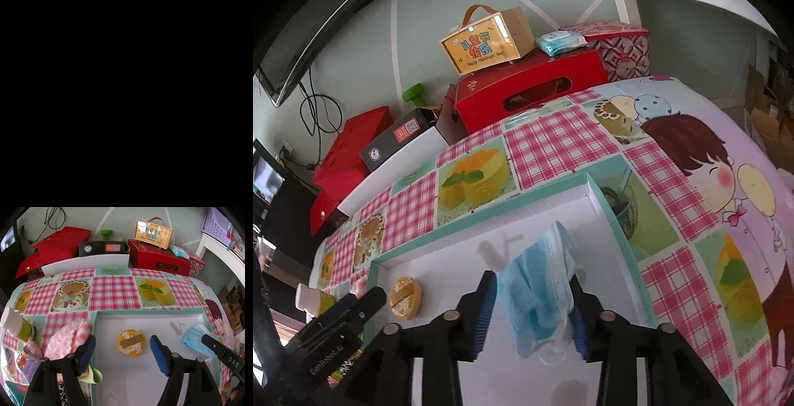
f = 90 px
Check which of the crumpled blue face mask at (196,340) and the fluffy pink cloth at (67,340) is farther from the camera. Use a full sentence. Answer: Looking at the crumpled blue face mask at (196,340) and the fluffy pink cloth at (67,340), the one further back is the crumpled blue face mask.
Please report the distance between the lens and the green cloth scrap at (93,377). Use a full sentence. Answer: The green cloth scrap at (93,377) sits 10.2 centimetres from the camera.
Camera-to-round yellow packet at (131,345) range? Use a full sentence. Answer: Relative to the camera, the round yellow packet at (131,345) sits at a depth of 15.3 centimetres.
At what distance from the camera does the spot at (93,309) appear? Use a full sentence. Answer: In this image, the depth of the spot at (93,309) is roughly 21.1 centimetres.
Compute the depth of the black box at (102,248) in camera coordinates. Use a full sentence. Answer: Seen from the camera, the black box at (102,248) lies at a depth of 29.0 centimetres.
